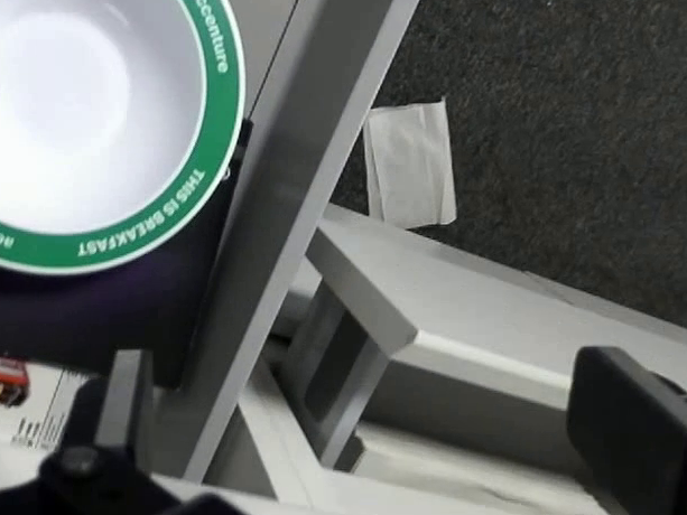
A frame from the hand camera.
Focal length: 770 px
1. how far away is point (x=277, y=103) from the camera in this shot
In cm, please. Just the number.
40.2
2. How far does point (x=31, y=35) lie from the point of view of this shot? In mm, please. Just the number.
322
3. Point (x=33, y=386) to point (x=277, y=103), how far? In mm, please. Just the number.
197
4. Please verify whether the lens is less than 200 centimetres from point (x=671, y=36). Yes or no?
Yes.
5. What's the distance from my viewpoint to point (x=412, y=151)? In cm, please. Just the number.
123.3
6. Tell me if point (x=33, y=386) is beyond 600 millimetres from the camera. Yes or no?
No.
